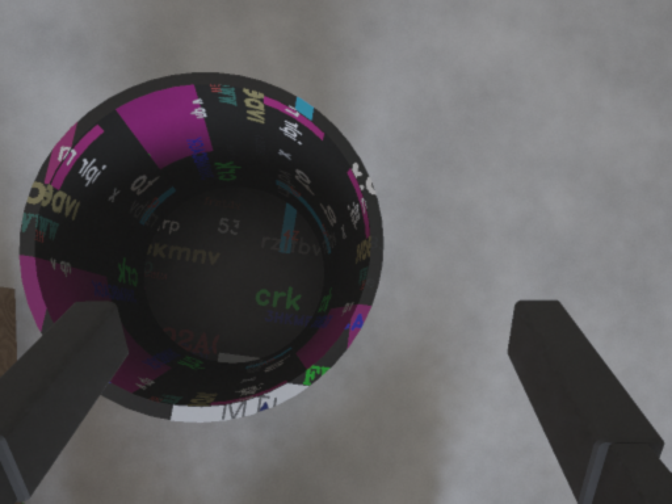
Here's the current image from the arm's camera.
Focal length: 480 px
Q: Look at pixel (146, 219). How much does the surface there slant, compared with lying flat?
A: Around 86°
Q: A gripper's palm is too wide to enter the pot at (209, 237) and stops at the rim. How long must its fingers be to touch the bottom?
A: Around 105 millimetres
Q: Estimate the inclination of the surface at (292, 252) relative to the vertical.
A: Around 90°
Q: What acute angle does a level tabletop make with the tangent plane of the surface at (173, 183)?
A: Around 86°
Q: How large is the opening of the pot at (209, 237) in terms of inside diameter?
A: Around 110 millimetres
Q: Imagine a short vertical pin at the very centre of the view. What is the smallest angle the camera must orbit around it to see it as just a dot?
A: Around 11°
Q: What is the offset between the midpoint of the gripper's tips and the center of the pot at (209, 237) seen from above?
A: Around 44 millimetres
